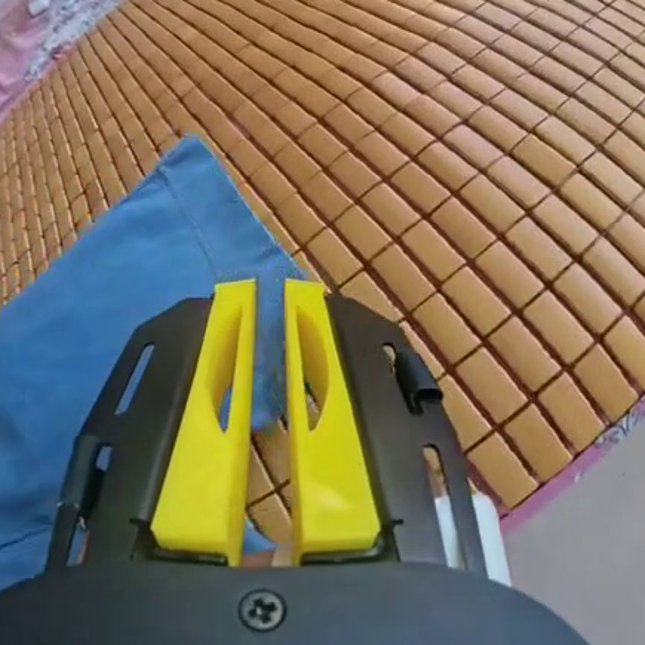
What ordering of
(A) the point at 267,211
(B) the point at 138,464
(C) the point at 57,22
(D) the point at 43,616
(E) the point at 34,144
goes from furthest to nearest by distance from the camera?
1. (C) the point at 57,22
2. (E) the point at 34,144
3. (A) the point at 267,211
4. (B) the point at 138,464
5. (D) the point at 43,616

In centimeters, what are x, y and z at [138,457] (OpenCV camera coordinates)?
(-3.2, 2.5, 6.8)

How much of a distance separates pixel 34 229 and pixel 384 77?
444 mm

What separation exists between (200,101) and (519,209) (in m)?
0.333

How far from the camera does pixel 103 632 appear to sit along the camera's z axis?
0.040 m

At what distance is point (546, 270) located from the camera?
23.8cm

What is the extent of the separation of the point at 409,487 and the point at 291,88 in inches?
14.63

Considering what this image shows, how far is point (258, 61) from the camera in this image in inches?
14.77

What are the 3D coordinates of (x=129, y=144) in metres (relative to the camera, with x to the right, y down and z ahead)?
(-0.218, -0.202, 0.410)

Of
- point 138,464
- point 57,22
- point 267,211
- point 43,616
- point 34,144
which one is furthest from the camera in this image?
point 57,22

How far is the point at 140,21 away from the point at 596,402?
744 millimetres

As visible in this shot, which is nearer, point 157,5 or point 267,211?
point 267,211

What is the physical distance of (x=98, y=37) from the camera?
0.542m

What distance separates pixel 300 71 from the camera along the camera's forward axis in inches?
13.83

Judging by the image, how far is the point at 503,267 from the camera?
248mm

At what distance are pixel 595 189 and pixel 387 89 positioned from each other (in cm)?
18.2

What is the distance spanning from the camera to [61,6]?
0.699 metres

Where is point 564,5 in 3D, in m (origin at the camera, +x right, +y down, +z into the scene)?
(0.236, -0.280, 0.278)

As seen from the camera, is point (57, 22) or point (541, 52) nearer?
point (541, 52)

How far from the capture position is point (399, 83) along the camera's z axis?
31.0 cm

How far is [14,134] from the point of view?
1.789ft

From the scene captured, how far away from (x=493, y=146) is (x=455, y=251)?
0.289 ft

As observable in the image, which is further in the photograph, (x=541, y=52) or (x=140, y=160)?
(x=140, y=160)
